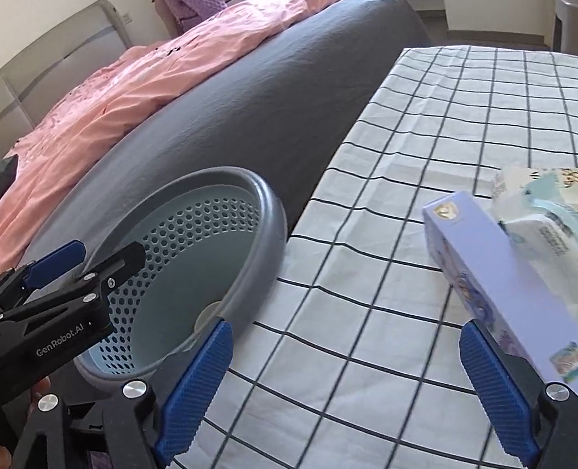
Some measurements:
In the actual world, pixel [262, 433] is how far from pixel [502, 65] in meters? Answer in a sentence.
The direct distance between pixel [262, 433] and pixel [502, 65] works out to 0.517 m.
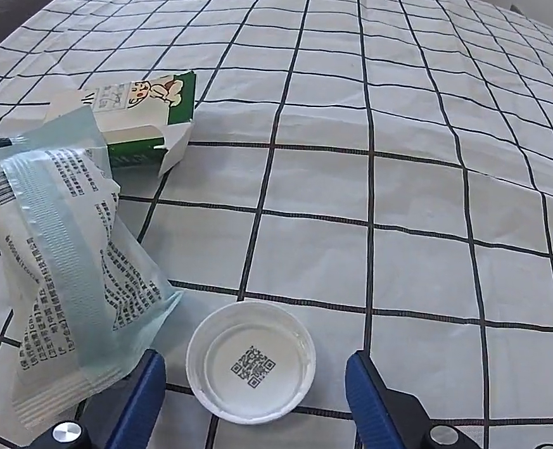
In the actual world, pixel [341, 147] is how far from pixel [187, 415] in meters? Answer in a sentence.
The direct distance between pixel [341, 147] and pixel [187, 415] works out to 0.134 m.
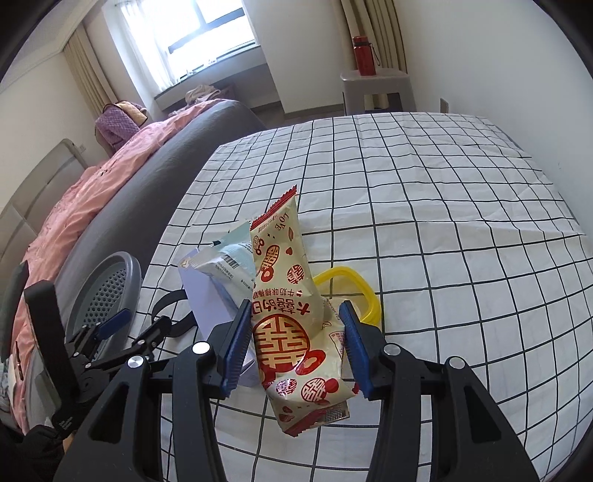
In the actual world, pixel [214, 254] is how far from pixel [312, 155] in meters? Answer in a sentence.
The direct distance between pixel [214, 254] and pixel [312, 155] works out to 0.264 m.
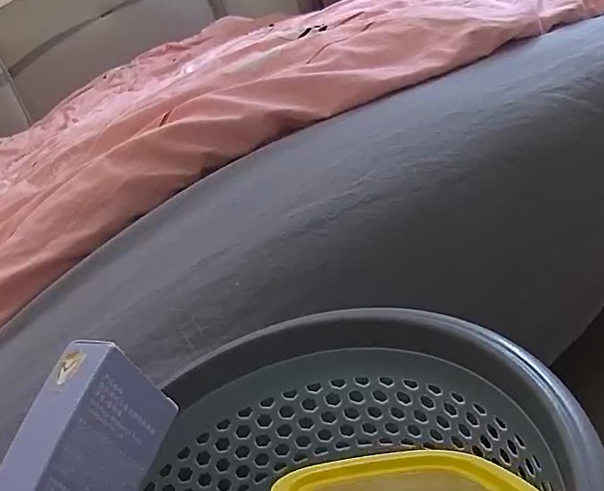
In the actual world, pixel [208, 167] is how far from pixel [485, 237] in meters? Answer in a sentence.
The direct distance between pixel [208, 167] and pixel [485, 237] works out to 0.256 m.
